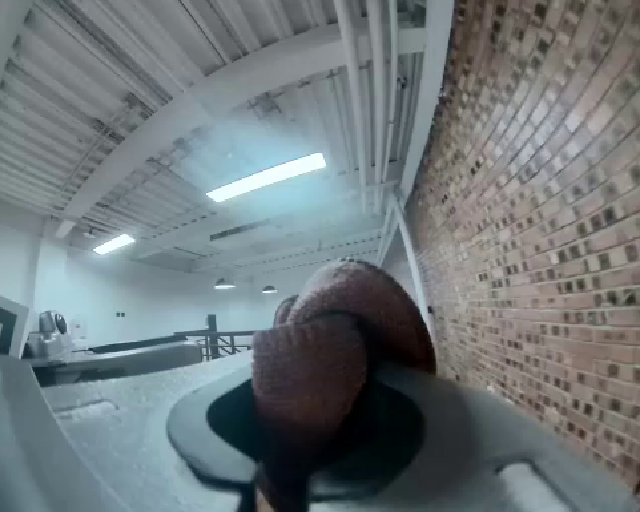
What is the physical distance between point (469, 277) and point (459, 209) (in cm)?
51.3

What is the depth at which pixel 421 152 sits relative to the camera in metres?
1.648

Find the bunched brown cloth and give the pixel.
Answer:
(320, 358)

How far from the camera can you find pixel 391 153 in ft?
8.180

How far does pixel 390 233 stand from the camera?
4204 mm

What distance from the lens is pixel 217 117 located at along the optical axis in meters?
1.518

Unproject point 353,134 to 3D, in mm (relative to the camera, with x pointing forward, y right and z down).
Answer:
(2084, 398, -1377)

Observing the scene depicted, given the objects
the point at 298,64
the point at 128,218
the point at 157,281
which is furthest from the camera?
the point at 157,281

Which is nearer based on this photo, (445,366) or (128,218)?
(445,366)

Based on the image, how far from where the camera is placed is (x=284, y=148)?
210.9 centimetres

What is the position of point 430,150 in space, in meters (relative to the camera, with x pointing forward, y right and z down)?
(1.457, 0.927, -0.858)

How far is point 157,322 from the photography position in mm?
4009

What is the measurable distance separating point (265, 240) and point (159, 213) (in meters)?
2.072

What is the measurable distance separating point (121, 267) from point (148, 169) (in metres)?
3.111

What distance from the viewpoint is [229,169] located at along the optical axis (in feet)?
7.424

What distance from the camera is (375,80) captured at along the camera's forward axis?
109.9 cm

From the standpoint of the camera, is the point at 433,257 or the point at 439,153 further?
the point at 433,257

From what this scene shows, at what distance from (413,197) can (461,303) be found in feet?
4.350
